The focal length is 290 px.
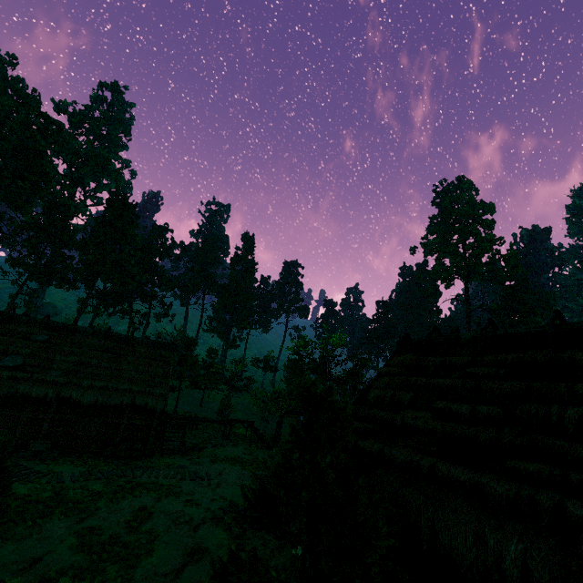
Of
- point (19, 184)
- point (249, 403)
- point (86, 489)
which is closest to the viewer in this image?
point (86, 489)

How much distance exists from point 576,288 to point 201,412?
96.1 m

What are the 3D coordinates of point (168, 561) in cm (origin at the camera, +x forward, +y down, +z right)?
(944, 874, -397)

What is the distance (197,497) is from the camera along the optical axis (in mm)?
13953

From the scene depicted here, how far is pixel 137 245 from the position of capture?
51844mm

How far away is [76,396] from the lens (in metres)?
17.9

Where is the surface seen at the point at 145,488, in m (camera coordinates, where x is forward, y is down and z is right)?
(13.80, 9.33, -6.92)

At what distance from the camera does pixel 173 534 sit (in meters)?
10.7

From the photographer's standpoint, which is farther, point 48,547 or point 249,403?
point 249,403

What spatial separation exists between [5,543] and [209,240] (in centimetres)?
5865

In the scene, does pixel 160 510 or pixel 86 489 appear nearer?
pixel 160 510

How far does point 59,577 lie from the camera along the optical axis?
8.31 metres

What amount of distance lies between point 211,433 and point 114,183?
53.8 meters

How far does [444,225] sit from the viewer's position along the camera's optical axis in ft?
206

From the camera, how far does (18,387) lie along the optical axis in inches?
658

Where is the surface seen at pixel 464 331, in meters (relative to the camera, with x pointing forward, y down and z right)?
(72.50, 9.86, 42.93)

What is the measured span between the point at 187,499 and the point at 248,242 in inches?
2210

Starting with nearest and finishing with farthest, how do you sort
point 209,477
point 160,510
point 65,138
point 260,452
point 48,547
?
point 48,547 → point 160,510 → point 209,477 → point 260,452 → point 65,138

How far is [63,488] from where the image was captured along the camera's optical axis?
12.7 m

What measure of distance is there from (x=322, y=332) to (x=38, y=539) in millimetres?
63524

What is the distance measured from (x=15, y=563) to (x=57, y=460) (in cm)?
912

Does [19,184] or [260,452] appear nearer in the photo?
[260,452]

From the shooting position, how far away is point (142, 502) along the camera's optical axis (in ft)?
41.3
